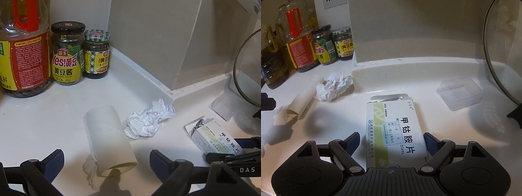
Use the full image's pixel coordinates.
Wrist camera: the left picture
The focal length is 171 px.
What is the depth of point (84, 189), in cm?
19.4
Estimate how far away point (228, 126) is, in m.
0.320
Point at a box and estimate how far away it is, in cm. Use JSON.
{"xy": [215, 141], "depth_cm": 24.5}
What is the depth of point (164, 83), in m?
0.286
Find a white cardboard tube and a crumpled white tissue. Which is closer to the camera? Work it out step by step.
White cardboard tube: at (110, 141), depth ≈ 22.0 cm
Crumpled white tissue: at (148, 120), depth ≈ 25.5 cm
Compare the depths: 22.0 < 25.5
Answer: white cardboard tube
